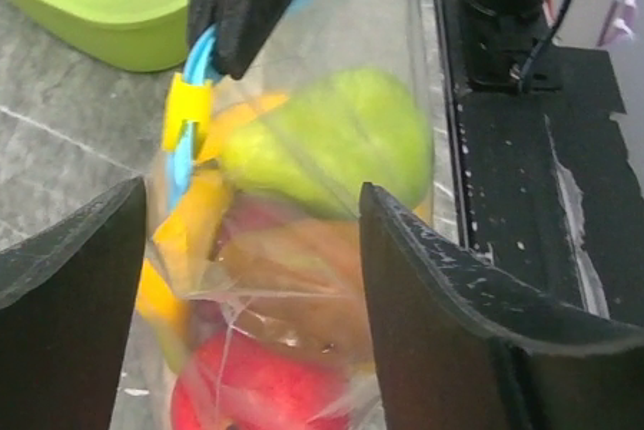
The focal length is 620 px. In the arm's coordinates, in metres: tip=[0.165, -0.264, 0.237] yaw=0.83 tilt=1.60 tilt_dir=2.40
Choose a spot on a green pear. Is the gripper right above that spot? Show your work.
Green pear: at (344, 138)
Spot straight below the gripper: (274, 366)
Offset right in the image ≈ 0.029 m
Offset up in the image ≈ 0.070 m
Image right, in the arm's axes = (cos(yaw), sin(yaw)) = (cos(0.83), sin(0.83)) = (0.675, 0.738)
Image up, in the arm's axes = (-sin(yaw), cos(yaw)) = (-0.738, 0.675)
Move = offset right × image right + offset up × image up = 0.029 × (0.675, 0.738) + 0.070 × (-0.738, 0.675) = (-0.032, 0.069) m
New position = tip + move = (0.165, -0.264) + (-0.032, 0.069) = (0.133, -0.195) m
Length of the move = √((-0.032)² + 0.069²) = 0.076 m
Lined up (within 0.02 m)? 0.076 ≥ 0.02, so no
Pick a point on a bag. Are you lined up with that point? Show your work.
Bag: at (246, 295)
Spot straight below the gripper: (274, 366)
Offset right in the image ≈ -0.010 m
Offset up in the image ≈ 0.021 m
Image right, in the arm's axes = (cos(yaw), sin(yaw)) = (cos(0.83), sin(0.83)) = (0.675, 0.738)
Image up, in the arm's axes = (-sin(yaw), cos(yaw)) = (-0.738, 0.675)
Move = offset right × image right + offset up × image up = -0.010 × (0.675, 0.738) + 0.021 × (-0.738, 0.675) = (-0.022, 0.007) m
New position = tip + move = (0.165, -0.264) + (-0.022, 0.007) = (0.143, -0.257) m
Length of the move = √((-0.022)² + 0.007²) = 0.023 m
Lined up (within 0.02 m)? 0.023 ≥ 0.02, so no
